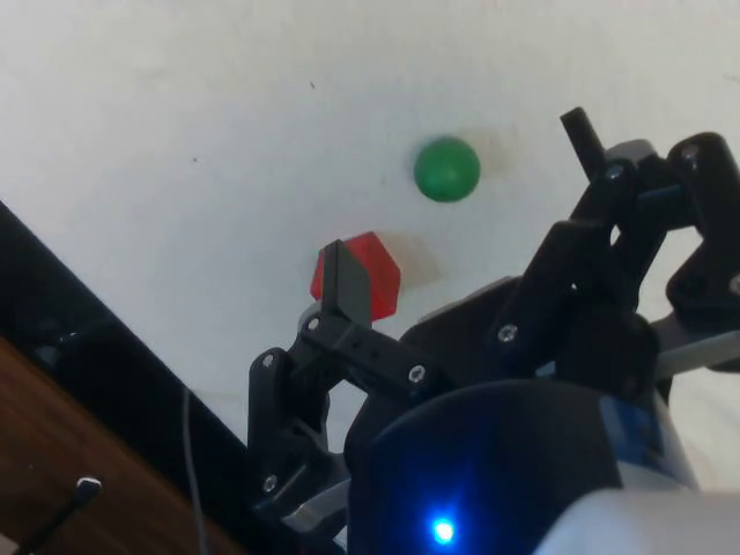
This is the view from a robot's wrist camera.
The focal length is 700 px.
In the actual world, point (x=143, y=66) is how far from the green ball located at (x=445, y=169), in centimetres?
21.1

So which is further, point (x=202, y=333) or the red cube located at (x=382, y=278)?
point (x=202, y=333)

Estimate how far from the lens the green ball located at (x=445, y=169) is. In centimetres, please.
45.2

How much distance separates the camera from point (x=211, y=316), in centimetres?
64.2

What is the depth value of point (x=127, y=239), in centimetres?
58.5

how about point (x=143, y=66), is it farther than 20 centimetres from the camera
Yes.

